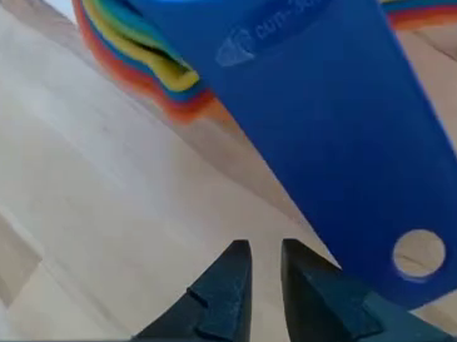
Give the vertical distance between the gripper's pointing direction and the blue handle near (286, 39) in the hand-mounted camera view. In inches, please. Tell me briefly.
Jog 2.2 inches up.
Distance of the blue handle near (286, 39) from the lens? In inches, please. Tell me briefly.
Roughly 3.0 inches from the viewpoint.
